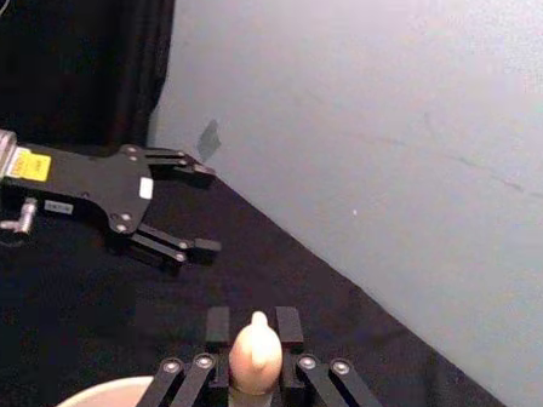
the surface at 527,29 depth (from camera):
404mm
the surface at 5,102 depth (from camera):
852mm
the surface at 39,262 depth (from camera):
435mm
